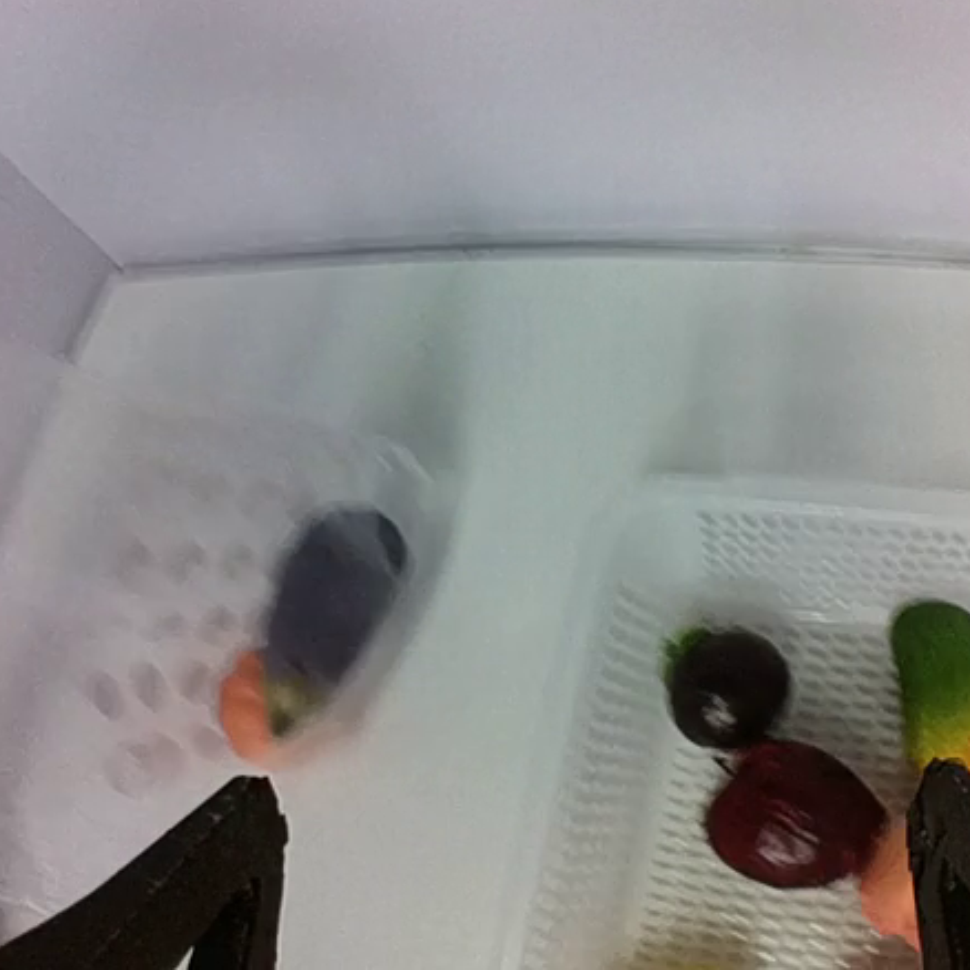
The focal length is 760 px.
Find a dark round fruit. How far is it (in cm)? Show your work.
Location: (729, 680)
Endpoints: (669, 689), (789, 689)
Span in the image = 789 − 669 = 120 px
True span ≈ 6.1 cm
Depth = focal length × true span / span in the image = 760 × 6.1 / 120 = 38.6 cm
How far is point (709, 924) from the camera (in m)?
0.35
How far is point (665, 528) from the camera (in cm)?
38.3
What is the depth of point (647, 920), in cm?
36.3
